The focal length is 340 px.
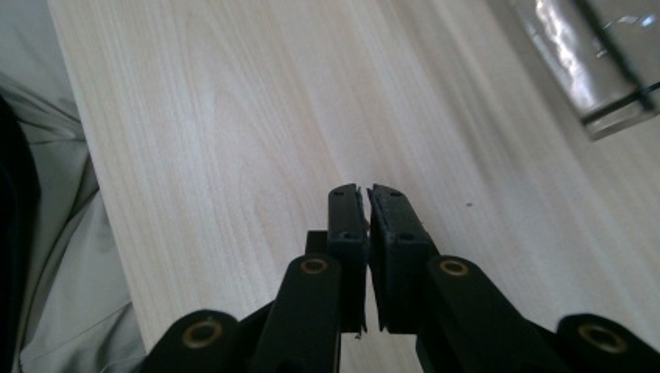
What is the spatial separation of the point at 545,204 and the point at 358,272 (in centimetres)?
10.3

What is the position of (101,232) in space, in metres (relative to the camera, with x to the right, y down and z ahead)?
(-0.156, 0.032, 0.231)

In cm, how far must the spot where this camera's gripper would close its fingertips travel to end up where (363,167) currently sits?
3.7

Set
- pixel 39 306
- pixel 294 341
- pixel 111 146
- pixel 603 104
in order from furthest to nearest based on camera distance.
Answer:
pixel 39 306 > pixel 111 146 > pixel 603 104 > pixel 294 341

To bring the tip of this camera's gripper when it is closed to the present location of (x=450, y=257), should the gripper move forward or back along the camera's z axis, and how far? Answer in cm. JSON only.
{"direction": "back", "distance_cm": 4.1}

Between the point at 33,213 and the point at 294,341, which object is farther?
the point at 33,213

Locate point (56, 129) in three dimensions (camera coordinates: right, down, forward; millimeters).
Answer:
(-220, -46, 271)

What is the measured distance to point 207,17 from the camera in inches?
6.36

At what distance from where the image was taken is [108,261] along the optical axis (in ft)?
0.731

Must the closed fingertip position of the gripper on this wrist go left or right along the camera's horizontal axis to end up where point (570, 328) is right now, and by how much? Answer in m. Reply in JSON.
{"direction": "right", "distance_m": 0.030}

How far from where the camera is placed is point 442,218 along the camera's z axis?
14.0 centimetres

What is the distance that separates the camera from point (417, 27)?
151 mm

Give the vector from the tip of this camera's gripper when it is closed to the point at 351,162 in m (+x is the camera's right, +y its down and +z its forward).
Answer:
(0.000, -0.017, 0.034)

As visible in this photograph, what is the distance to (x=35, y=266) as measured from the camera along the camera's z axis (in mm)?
228

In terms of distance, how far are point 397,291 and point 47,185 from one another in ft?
0.931

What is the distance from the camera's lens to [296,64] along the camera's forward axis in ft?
0.506

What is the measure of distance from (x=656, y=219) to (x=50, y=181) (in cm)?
35.6

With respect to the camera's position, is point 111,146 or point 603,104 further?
point 111,146

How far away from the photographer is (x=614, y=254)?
0.132 meters

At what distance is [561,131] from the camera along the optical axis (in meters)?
0.140

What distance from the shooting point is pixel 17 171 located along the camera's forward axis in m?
0.239

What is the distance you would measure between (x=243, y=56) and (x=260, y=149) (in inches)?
1.80

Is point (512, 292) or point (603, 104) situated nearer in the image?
point (603, 104)

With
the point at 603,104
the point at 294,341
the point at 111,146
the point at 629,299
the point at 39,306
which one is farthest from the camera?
the point at 39,306

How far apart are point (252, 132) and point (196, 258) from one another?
6.1cm

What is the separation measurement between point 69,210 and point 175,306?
164 millimetres

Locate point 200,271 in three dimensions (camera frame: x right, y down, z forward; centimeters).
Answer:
(-5.6, 3.7, 14.6)
